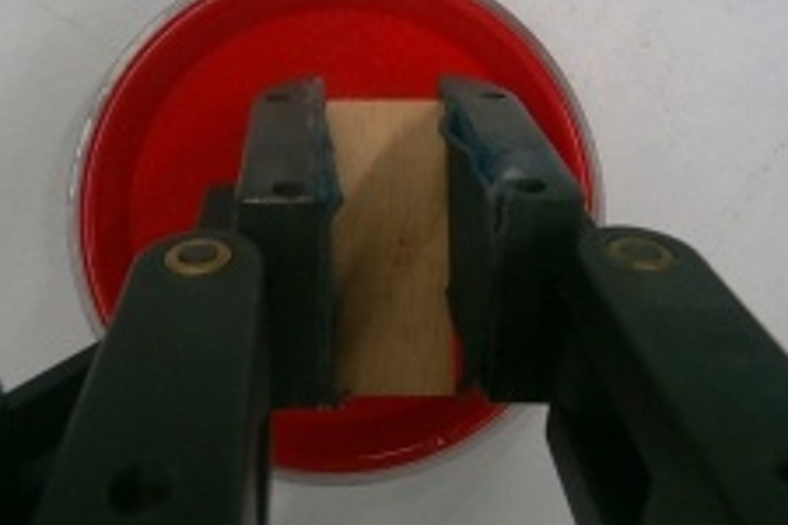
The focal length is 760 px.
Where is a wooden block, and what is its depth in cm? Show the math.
Pixel: (397, 250)
Endpoints: (387, 101), (398, 398)
Apparent span = sqrt((398 - 387)**2 + (398 - 101)**2) = 297 px
Physical span ~ 3.6 cm
Depth = focal length * physical span / apparent span = 760 * 3.6 / 297 = 9.2 cm
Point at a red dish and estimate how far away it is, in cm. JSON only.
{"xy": [173, 148], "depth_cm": 11.4}
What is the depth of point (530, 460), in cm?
12.4
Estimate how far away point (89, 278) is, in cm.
11.1
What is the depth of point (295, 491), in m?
0.124
